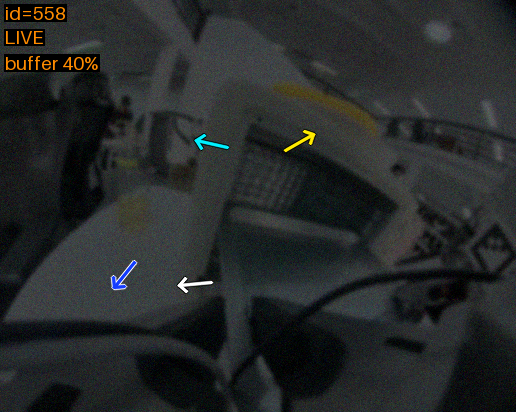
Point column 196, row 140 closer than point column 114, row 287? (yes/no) No
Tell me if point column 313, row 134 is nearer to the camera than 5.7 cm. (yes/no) No
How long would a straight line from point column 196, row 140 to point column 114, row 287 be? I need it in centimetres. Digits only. 327.7
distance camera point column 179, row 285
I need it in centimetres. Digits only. 19.5
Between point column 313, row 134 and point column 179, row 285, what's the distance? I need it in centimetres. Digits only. 25.7
